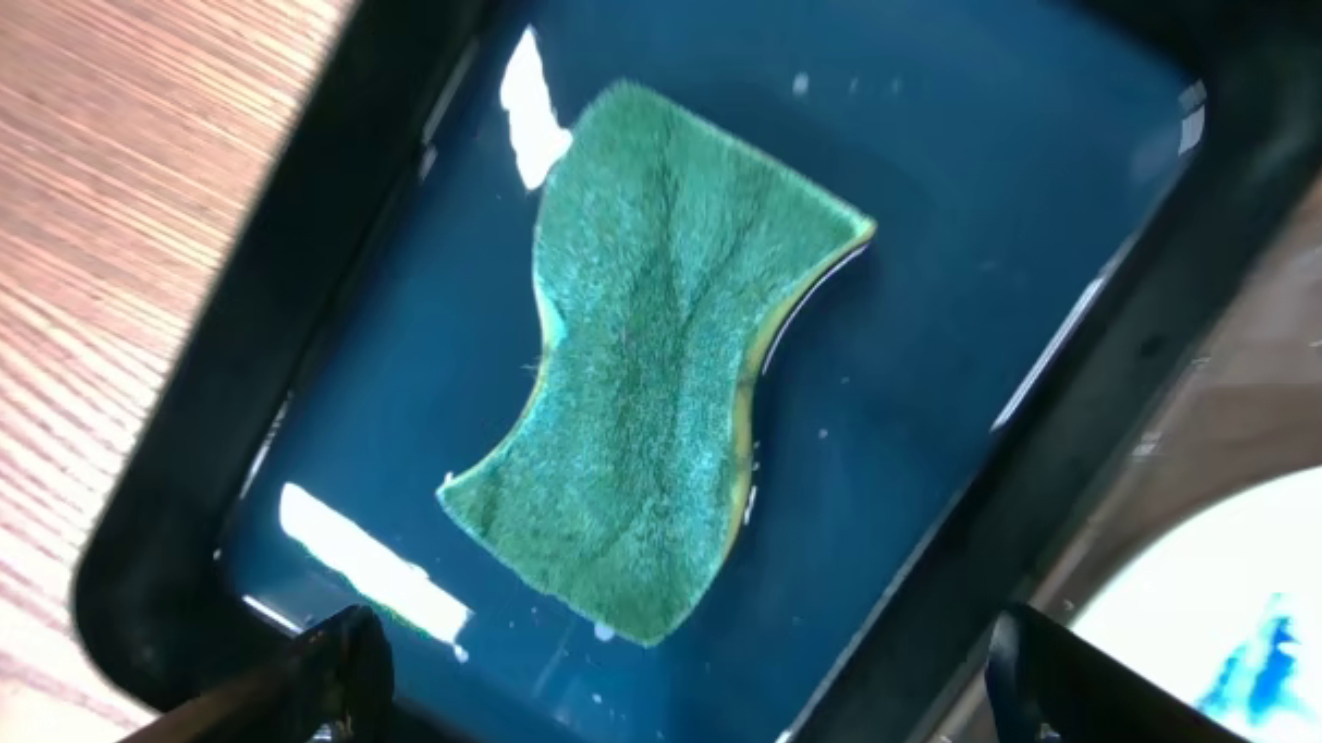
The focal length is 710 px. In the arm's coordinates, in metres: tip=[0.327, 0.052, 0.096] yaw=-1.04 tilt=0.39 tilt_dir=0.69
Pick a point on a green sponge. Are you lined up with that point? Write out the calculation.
Green sponge: at (691, 236)
Going straight down, the gripper lands at: (706, 517)
Error right in the image ≈ -0.003 m
Error up in the image ≈ 0.063 m
Image right, in the arm's axes = (cos(yaw), sin(yaw)) = (cos(-1.04), sin(-1.04)) = (0.506, -0.862)
Image up, in the arm's axes = (-sin(yaw), cos(yaw)) = (0.862, 0.506)
Move = error right · image right + error up · image up = -0.003 · (0.506, -0.862) + 0.063 · (0.862, 0.506) = (0.053, 0.034) m
New position = tip + move = (0.327, 0.052) + (0.053, 0.034) = (0.380, 0.086) m
Length of the move = √(0.053² + 0.034²) = 0.063 m
Lined up (within 0.02 m)? 0.063 ≥ 0.02, so no
